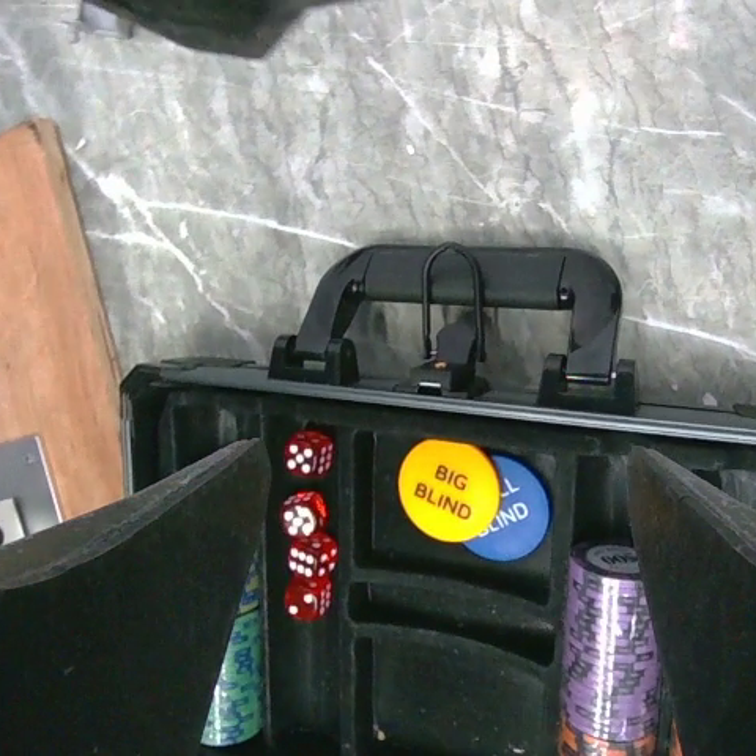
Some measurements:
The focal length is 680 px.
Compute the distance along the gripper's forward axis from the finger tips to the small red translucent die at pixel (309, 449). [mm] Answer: 94
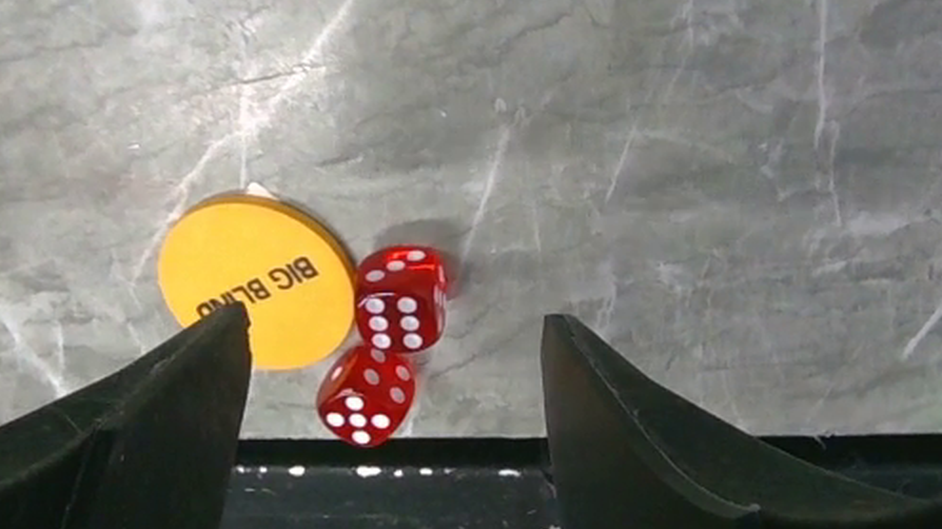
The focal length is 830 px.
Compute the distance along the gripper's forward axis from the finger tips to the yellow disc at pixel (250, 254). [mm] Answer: 34
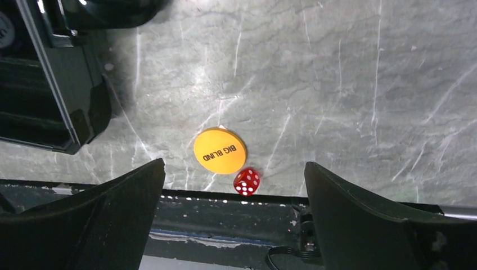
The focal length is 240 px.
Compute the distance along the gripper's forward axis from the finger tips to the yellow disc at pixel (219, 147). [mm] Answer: 47
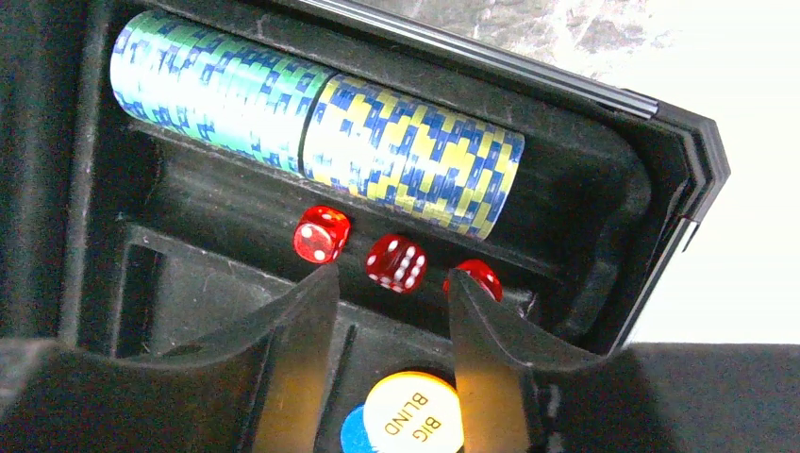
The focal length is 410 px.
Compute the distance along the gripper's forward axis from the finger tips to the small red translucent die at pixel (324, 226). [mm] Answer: 21
